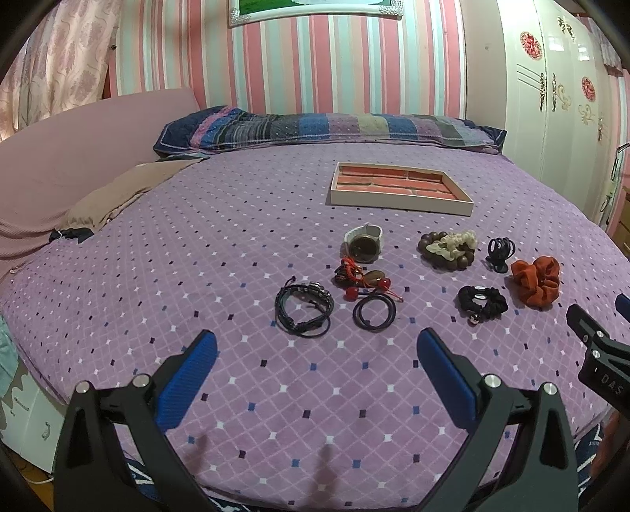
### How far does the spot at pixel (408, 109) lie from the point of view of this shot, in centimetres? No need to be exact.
Roughly 155 centimetres.

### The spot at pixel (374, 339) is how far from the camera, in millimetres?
Roughly 239 millimetres.

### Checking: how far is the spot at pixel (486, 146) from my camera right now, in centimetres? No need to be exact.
Roughly 110 centimetres.

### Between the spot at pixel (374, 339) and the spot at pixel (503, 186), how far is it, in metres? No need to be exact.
Roughly 0.80 metres.

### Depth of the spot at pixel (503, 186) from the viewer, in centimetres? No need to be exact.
Roughly 64 centimetres.

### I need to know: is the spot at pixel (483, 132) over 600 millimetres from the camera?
Yes.

